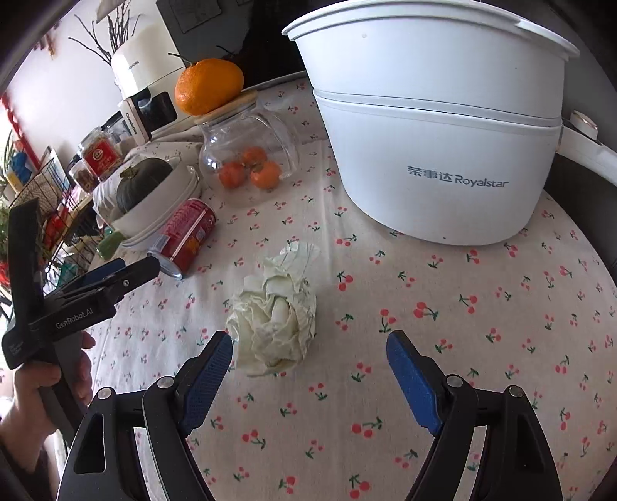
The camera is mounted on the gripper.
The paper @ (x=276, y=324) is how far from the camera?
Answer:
129 millimetres
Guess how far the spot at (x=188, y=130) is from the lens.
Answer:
358 millimetres
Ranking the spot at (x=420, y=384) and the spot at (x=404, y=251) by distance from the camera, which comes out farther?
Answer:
the spot at (x=404, y=251)
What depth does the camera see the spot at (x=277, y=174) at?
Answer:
279 millimetres
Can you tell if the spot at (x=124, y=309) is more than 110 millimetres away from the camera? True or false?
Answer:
true
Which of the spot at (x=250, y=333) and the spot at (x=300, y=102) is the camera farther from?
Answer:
the spot at (x=300, y=102)
